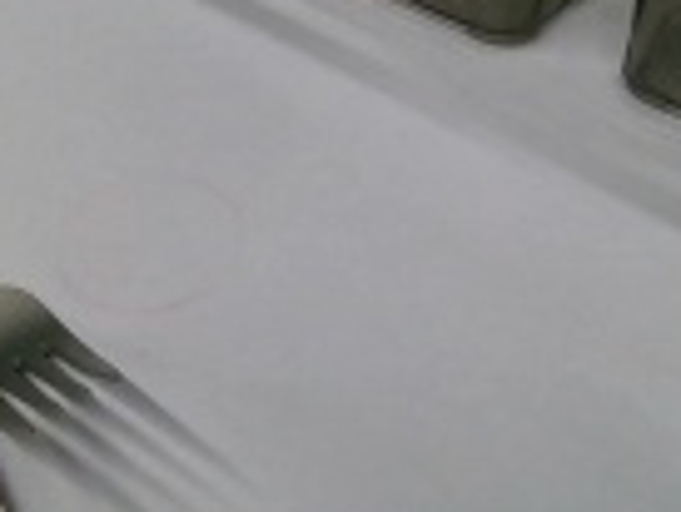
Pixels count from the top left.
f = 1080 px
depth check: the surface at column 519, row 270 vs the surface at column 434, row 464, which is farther surface at column 519, row 270
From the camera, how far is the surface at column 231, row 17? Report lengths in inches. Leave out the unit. 10.9
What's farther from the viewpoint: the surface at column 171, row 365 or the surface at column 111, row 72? surface at column 111, row 72
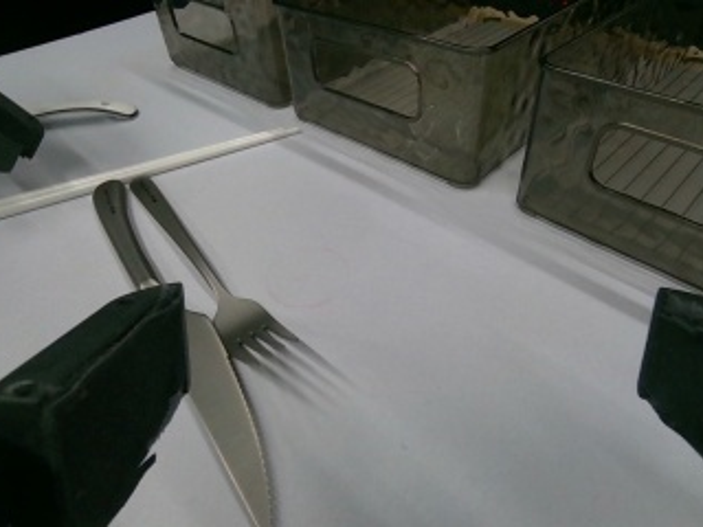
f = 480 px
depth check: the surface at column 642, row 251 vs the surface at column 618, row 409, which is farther surface at column 642, row 251
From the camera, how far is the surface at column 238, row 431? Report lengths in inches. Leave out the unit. 6.8
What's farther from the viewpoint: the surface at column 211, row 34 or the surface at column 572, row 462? surface at column 211, row 34
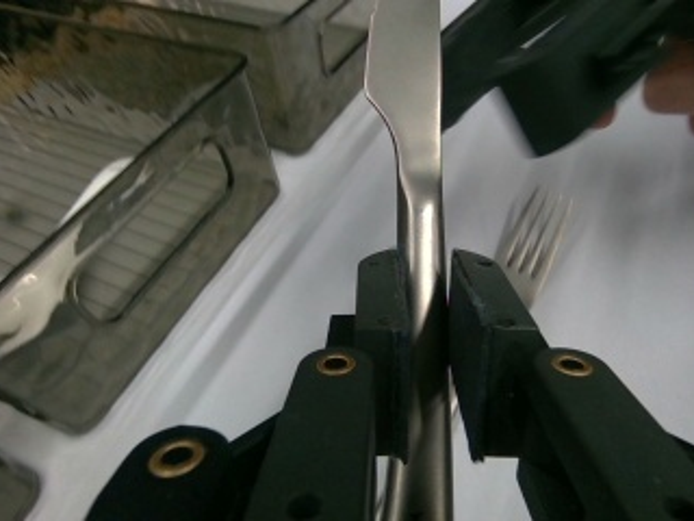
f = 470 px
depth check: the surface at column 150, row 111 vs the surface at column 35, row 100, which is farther surface at column 35, row 100
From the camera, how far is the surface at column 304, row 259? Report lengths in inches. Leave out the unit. 9.2
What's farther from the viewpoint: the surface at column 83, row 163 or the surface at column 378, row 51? surface at column 83, row 163
